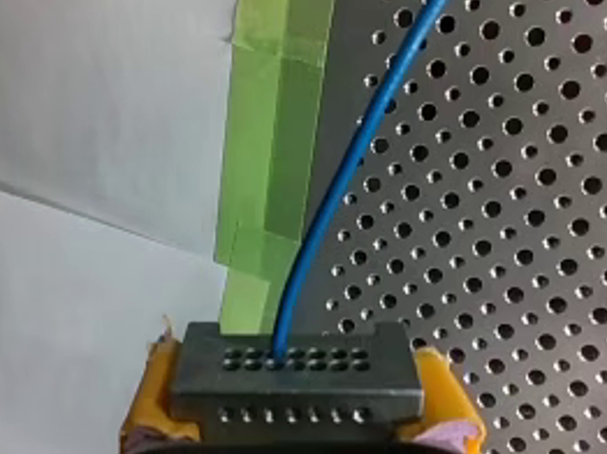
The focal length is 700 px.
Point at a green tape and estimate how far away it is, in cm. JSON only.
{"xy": [283, 12], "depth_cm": 34.9}
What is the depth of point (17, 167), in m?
0.441
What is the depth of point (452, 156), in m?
0.340
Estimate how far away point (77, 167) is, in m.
0.422
